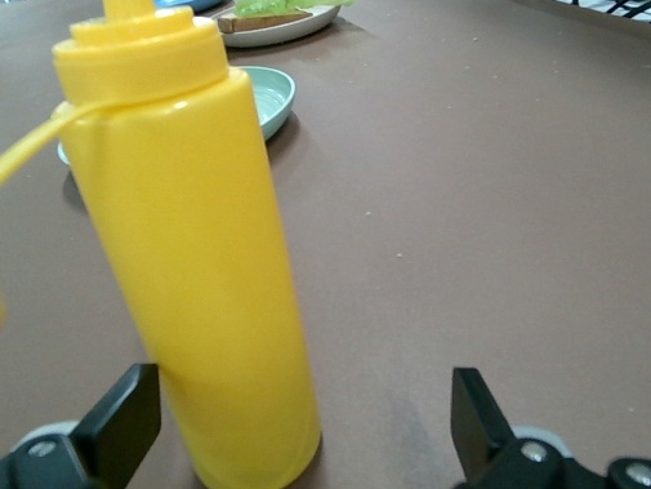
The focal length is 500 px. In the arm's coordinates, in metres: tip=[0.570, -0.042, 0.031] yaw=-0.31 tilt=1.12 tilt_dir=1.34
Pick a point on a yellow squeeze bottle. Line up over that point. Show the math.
Yellow squeeze bottle: at (192, 271)
Spot straight below the gripper: (310, 377)
Gap right in the picture ≈ -0.012 m
Gap up in the picture ≈ -0.021 m (measured in the arm's xy plane; from this camera angle, the point appears above the landing spot)
Picture right, in the arm's axes = (cos(yaw), sin(yaw)) = (cos(-0.31), sin(-0.31)) = (0.952, -0.305)
Picture up, in the arm's axes = (-sin(yaw), cos(yaw)) = (0.305, 0.952)
Move = gap right × picture right + gap up × picture up = -0.012 × (0.952, -0.305) + (-0.021) × (0.305, 0.952) = (-0.018, -0.016) m
New position = tip + move = (0.570, -0.042) + (-0.018, -0.016) = (0.552, -0.058) m
Length of the move = √((-0.018)² + (-0.016)²) = 0.024 m
Lined up before moving (within 0.02 m)? 0.024 ≥ 0.02, so no
